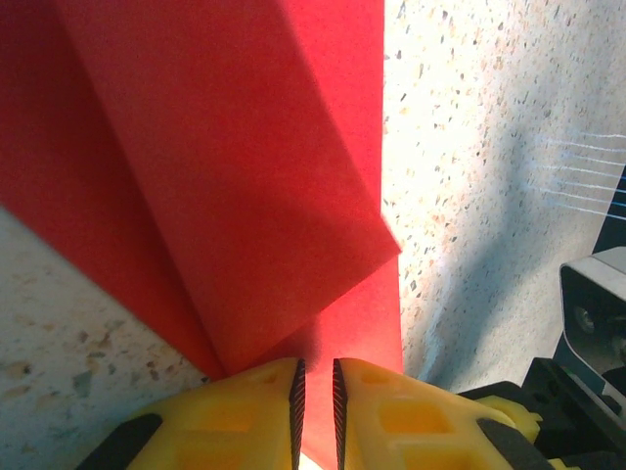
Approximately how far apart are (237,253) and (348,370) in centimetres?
3.5

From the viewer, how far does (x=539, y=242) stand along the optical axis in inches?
9.93

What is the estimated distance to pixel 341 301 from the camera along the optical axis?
9.1cm

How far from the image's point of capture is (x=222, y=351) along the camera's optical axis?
0.239 ft

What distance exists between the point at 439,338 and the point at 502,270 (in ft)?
0.220

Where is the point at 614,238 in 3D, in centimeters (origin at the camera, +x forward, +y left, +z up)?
(53.0, -42.5, -0.6)

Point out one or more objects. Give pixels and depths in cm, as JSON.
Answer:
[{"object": "sheet", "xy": [245, 146], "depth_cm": 6.2}]

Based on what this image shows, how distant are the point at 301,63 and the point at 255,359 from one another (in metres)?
0.059

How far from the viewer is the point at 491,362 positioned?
0.840 ft

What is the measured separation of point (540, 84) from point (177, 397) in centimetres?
18.1

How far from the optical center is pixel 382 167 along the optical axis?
0.096 m

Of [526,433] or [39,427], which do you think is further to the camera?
[526,433]

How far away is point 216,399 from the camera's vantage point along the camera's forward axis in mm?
69

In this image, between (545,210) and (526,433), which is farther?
(545,210)

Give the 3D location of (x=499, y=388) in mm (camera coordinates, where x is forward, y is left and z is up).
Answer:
(161, -79, -65)

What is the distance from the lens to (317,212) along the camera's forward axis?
0.076 meters

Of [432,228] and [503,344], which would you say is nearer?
[432,228]

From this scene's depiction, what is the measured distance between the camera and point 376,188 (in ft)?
0.316
